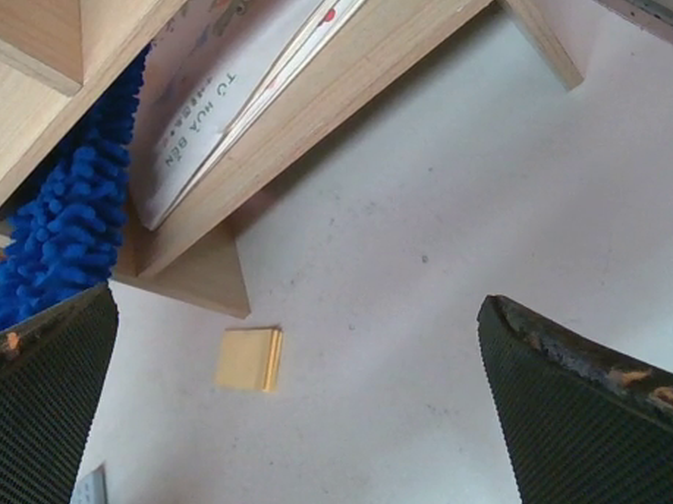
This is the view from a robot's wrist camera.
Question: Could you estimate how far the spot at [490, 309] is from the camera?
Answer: I'd estimate 0.15 meters.

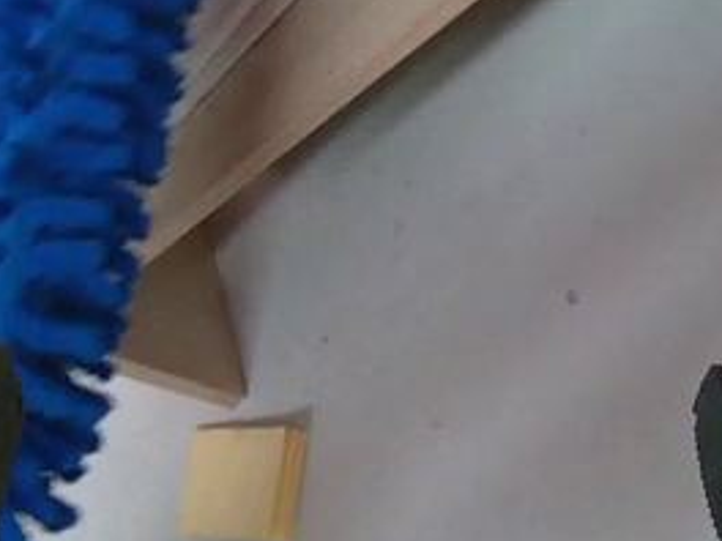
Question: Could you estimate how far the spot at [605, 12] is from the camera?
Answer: I'd estimate 0.46 meters.

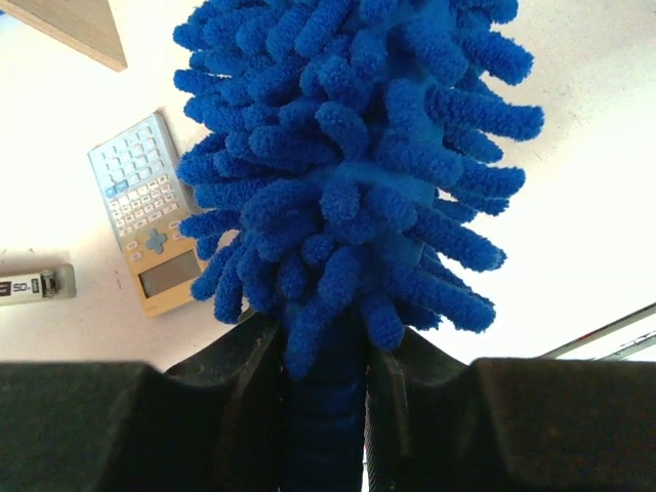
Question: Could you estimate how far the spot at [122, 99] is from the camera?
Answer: I'd estimate 0.36 meters.

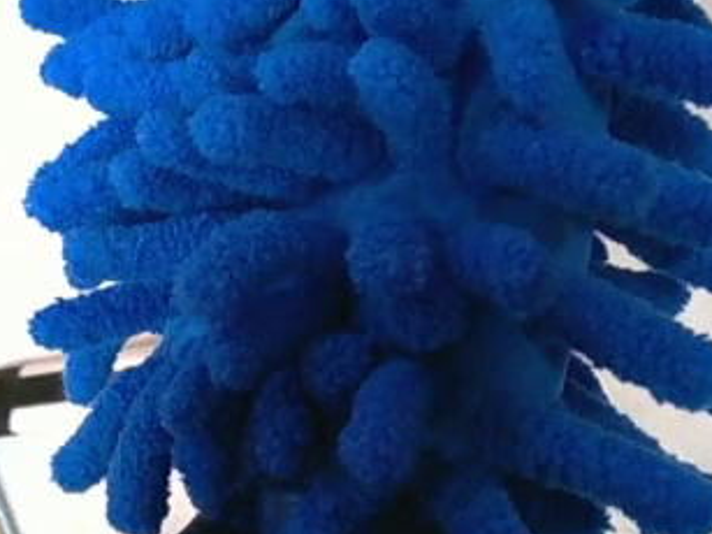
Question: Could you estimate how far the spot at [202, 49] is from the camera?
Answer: I'd estimate 0.10 meters.

